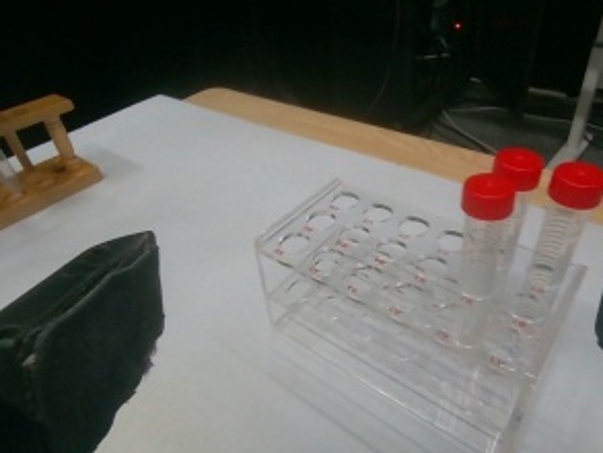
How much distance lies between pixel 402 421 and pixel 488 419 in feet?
0.147

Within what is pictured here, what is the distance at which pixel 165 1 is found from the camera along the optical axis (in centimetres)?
136.3

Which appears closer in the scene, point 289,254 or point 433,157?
point 289,254

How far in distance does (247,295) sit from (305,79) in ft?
4.660

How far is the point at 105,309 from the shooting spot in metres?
0.071

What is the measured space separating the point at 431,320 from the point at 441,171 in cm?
28.9

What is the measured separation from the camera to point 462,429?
22.5 cm

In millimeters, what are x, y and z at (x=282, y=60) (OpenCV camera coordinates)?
(-64, -595, 1608)

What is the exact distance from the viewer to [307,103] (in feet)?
5.468

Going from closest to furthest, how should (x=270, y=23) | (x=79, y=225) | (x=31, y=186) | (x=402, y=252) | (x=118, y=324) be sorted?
(x=118, y=324) → (x=402, y=252) → (x=79, y=225) → (x=31, y=186) → (x=270, y=23)

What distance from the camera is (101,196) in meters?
0.452

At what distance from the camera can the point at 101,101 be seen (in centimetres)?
128.5

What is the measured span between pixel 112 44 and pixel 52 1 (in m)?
0.183

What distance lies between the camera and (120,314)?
75mm

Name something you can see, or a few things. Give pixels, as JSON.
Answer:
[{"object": "clear rack", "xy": [361, 276]}]

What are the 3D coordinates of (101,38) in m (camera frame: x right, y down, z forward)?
(-0.534, -0.507, 1.232)

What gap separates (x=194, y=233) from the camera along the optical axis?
386 millimetres

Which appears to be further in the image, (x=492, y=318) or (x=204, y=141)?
(x=204, y=141)
